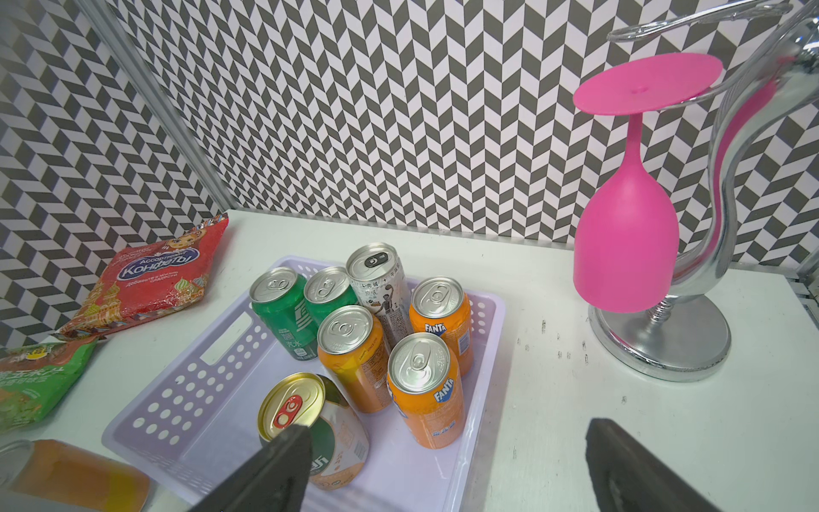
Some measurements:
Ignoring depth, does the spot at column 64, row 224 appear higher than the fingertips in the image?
Yes.

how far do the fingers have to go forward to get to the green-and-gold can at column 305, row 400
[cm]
Estimated 10.1 cm.

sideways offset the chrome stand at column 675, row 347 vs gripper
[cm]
Maybe 27.4 cm to the right.

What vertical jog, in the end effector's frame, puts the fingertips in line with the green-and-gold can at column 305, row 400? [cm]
Shift 10.9 cm down.

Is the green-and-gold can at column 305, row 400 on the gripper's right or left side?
It's left for the green-and-gold can at column 305, row 400.

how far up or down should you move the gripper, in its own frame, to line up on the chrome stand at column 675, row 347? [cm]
Move the gripper 13.3 cm down.

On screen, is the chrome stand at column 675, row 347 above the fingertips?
Yes.

